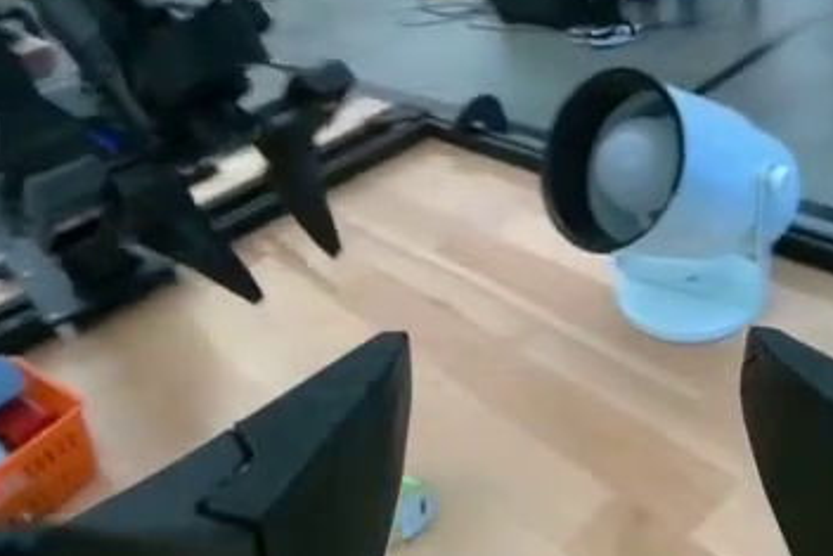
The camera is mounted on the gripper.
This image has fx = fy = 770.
The orange tray at (39, 476) appears at a camera distance of 48 centimeters.
The white round desk fan at (670, 180) appears at a camera distance of 45 centimeters.
In reality, the white round desk fan at (670, 180) is 16 centimeters wide.
